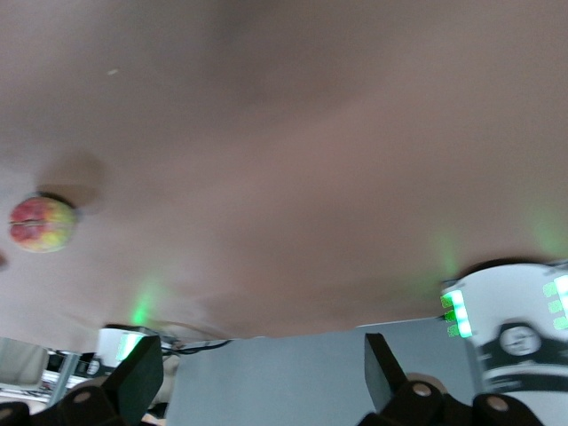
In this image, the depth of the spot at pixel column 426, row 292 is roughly 66 centimetres.
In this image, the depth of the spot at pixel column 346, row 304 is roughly 75 centimetres.
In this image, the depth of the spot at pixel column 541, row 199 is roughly 40 centimetres.
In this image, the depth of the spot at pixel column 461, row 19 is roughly 25 centimetres.
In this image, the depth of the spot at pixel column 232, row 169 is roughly 41 centimetres.
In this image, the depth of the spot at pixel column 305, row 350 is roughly 91 centimetres.
